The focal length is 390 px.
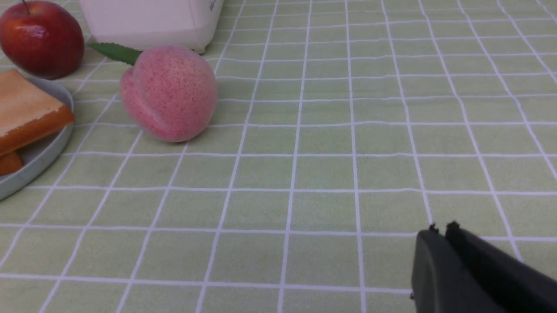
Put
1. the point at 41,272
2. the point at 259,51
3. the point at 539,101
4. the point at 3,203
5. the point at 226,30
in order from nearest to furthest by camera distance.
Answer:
the point at 41,272 → the point at 3,203 → the point at 539,101 → the point at 259,51 → the point at 226,30

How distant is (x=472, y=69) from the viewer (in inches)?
15.29

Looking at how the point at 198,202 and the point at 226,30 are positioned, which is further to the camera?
the point at 226,30

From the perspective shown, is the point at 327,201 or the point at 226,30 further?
the point at 226,30

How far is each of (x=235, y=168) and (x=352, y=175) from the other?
0.093 metres

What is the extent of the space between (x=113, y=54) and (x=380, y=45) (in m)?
0.274

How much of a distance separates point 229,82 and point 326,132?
5.16 inches

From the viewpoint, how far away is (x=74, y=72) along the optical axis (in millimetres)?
449

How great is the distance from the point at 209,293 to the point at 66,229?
0.124m

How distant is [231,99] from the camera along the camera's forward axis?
0.386 m

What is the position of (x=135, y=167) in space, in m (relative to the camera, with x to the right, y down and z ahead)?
(-0.125, 0.003, 0.327)

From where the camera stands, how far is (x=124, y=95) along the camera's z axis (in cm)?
31.7

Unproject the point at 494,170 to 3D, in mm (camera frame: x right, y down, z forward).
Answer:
(151, 5, 289)

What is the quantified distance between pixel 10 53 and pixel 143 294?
0.324 m

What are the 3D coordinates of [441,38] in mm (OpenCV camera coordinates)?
(170, -138, 437)

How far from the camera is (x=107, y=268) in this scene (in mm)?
258

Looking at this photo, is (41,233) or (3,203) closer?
(41,233)

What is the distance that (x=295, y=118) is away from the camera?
35.6 centimetres

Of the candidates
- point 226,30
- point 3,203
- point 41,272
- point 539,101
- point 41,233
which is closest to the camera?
point 41,272

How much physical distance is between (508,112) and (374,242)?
0.181 metres

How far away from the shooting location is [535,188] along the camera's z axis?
274mm

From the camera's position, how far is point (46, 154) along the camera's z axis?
0.325 meters

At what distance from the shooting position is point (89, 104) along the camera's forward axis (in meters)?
0.400
